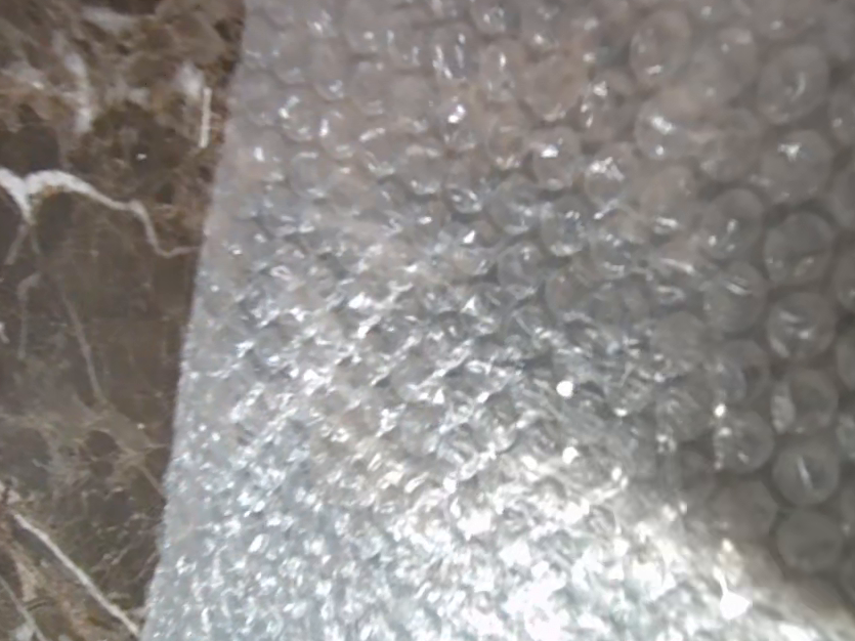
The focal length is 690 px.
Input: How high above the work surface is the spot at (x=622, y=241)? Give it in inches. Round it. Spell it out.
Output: Zero inches
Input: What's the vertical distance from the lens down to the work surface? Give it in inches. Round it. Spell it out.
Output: Five inches
